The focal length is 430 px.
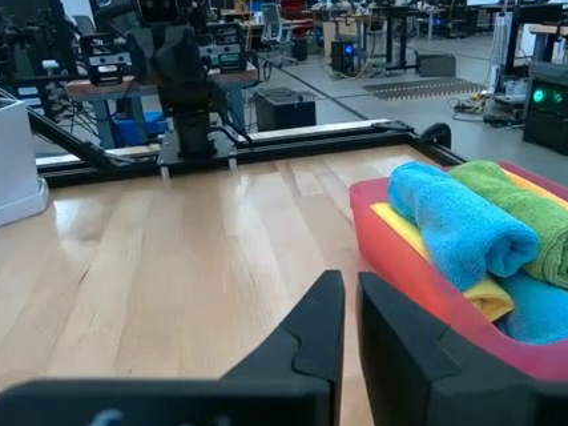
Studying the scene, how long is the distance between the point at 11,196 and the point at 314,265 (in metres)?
0.41

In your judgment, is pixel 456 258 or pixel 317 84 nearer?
pixel 456 258

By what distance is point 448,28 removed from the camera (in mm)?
5446

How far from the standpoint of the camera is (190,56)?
519mm

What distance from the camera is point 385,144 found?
2.519 ft

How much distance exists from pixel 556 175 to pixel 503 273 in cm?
310.0

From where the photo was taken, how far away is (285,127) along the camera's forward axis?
2376 mm

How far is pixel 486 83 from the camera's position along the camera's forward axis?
4686 millimetres

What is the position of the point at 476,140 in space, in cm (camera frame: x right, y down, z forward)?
(166.6, -62.5, 362.6)

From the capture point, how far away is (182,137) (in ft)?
2.31

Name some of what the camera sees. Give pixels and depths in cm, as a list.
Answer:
- green roll (536,220): 29.8 cm
- teal-blue roll (460,229): 29.2 cm

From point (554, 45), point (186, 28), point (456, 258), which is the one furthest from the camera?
point (554, 45)

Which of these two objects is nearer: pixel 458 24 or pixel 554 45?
pixel 554 45

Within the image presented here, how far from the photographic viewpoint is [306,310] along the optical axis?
3.25 inches

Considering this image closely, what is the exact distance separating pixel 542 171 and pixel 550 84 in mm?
805

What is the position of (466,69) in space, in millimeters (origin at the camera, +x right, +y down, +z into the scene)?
(2274, -1781, 5259)

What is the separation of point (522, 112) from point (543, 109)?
0.61 m

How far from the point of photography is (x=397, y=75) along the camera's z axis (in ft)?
18.00
